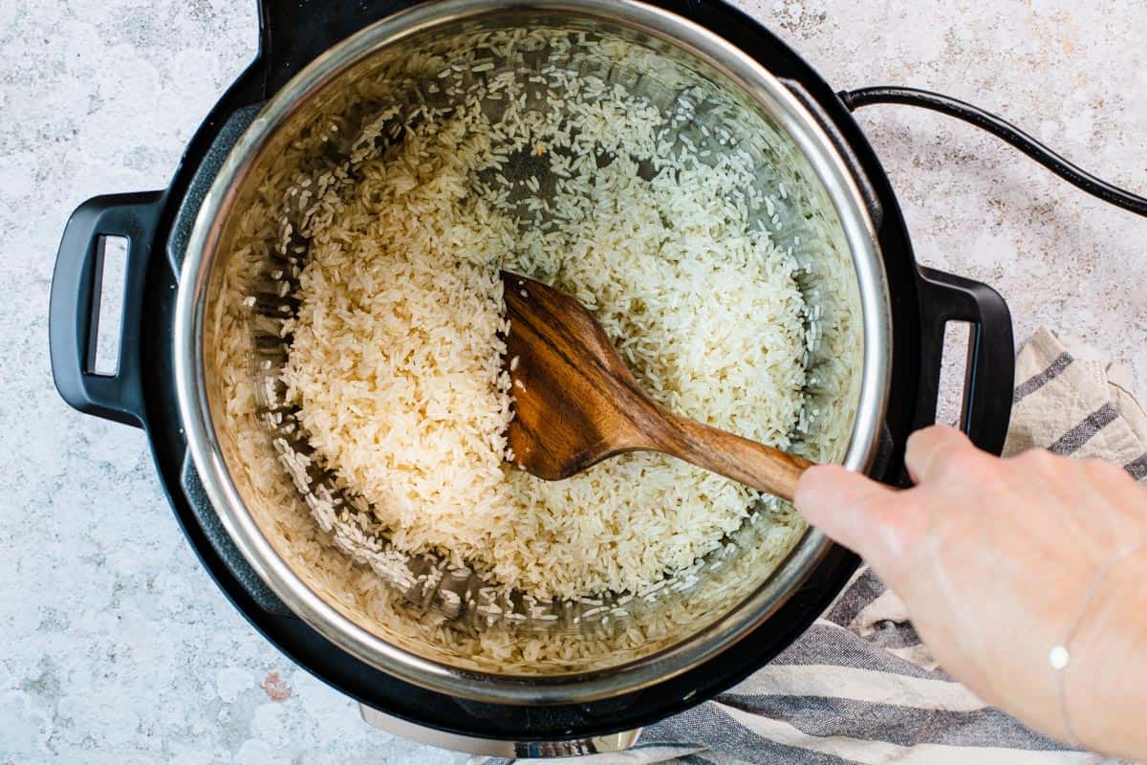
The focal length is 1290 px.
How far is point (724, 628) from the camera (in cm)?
42.4
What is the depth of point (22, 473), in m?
0.554
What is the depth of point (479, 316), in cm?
48.7
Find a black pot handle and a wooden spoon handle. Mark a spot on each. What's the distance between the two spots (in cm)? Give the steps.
Black pot handle: pixel (85, 304), depth ≈ 44.1 cm
Wooden spoon handle: pixel (736, 458), depth ≈ 40.8 cm
Gap in the image plane ≈ 22.4 cm
Depth gap = 44.1 - 40.8 = 3.3 cm
Distance = √(gap in the image plane² + depth gap²) = √(22.4² + 3.3²) = 22.6 cm
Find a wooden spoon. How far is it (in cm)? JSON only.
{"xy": [604, 402], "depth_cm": 45.7}
